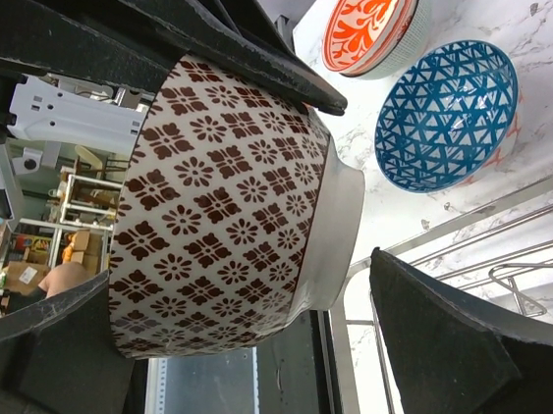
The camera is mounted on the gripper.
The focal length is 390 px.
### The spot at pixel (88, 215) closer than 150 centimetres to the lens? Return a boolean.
False

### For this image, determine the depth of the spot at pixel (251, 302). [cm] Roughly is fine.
~10 centimetres

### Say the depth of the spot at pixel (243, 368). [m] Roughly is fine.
~0.54 metres

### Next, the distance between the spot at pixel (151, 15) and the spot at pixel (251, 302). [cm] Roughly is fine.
~8 centimetres

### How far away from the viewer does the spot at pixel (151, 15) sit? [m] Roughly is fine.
~0.10 metres

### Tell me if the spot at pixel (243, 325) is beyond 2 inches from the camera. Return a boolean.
True

